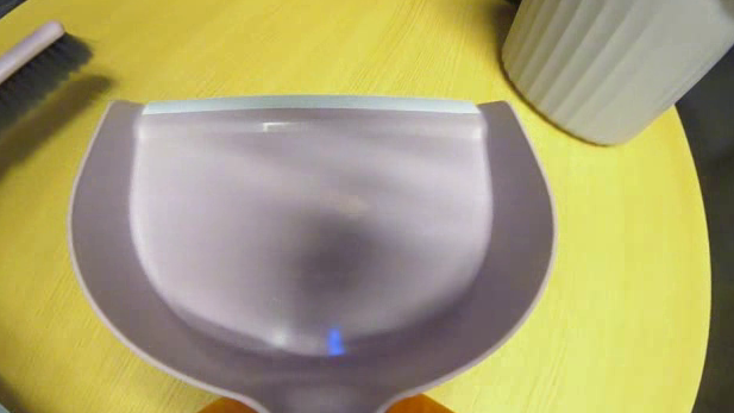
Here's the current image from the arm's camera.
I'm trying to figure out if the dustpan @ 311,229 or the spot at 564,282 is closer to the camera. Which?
The dustpan @ 311,229.
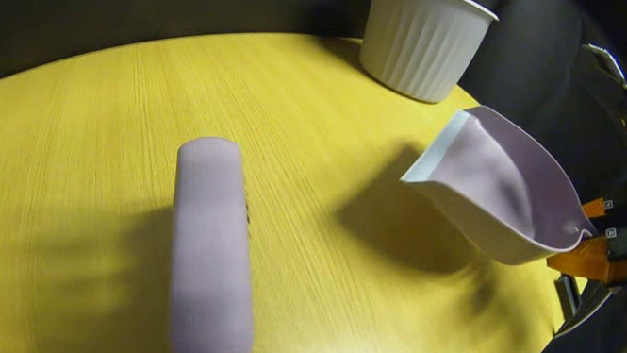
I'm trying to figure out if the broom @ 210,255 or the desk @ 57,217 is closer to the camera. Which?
The broom.
